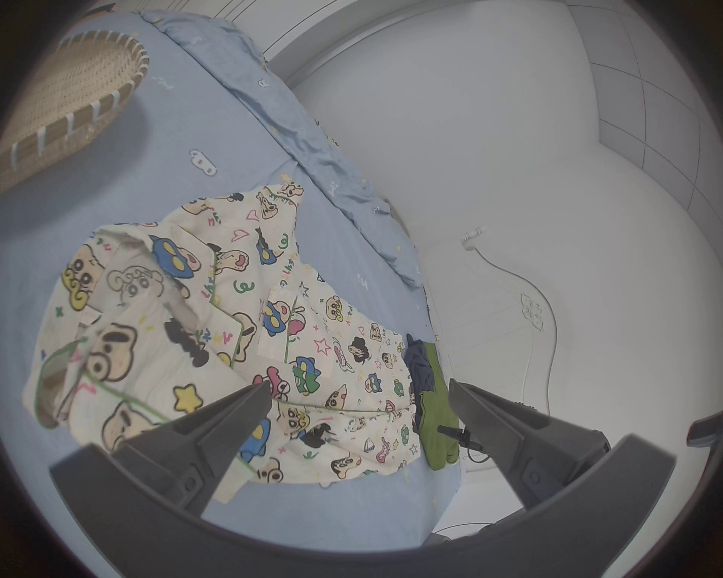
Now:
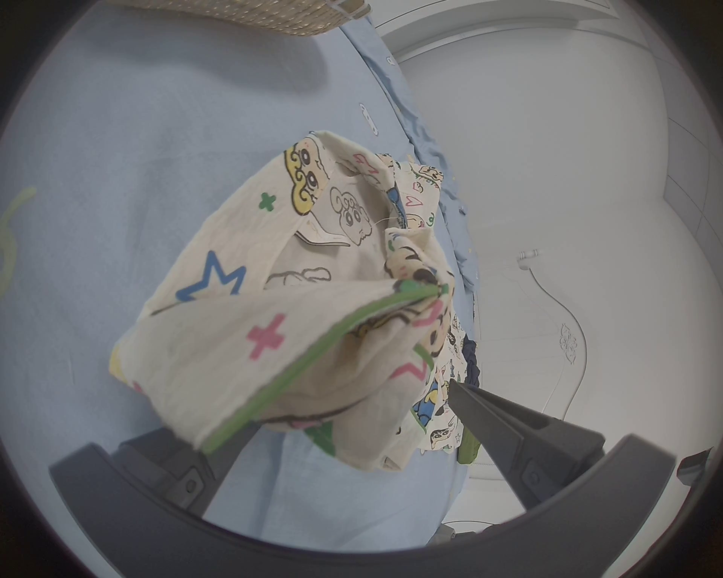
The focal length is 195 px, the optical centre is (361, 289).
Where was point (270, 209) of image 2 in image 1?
[62, 315]
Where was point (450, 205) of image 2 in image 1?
[358, 209]
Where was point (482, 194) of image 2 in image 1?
[414, 188]
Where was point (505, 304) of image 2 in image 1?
[458, 289]
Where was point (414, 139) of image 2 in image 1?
[296, 155]
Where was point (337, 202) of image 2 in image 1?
[117, 282]
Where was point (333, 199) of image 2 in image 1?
[112, 281]
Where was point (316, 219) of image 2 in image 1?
[92, 307]
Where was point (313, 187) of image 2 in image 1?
[87, 284]
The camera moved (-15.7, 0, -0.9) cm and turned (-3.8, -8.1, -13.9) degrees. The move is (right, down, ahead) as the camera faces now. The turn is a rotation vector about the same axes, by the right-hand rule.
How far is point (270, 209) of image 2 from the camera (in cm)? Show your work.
In image 1: (62, 315)
Lens distortion: too large to triangulate
Depth ~ 7.6 cm
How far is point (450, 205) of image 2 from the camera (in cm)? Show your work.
In image 1: (358, 209)
Lens distortion: too large to triangulate
Depth ~ 59.4 cm
